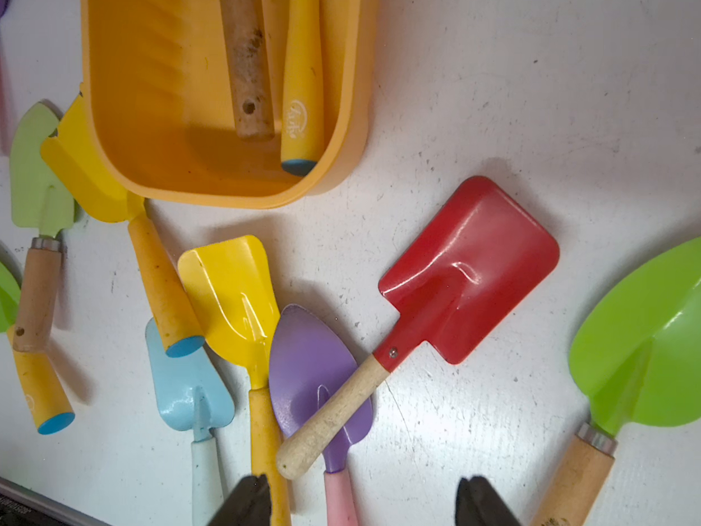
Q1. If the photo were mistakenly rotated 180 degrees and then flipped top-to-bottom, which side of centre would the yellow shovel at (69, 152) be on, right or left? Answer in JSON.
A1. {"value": "right"}

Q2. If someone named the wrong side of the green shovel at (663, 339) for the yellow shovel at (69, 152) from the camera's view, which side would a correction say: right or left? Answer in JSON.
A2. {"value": "left"}

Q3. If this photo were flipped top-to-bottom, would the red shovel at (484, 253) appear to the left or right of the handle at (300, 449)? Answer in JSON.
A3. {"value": "right"}

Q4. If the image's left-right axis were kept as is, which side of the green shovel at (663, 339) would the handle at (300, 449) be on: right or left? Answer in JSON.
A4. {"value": "left"}

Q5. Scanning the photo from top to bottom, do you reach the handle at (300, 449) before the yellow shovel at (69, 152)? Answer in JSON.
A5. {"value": "no"}

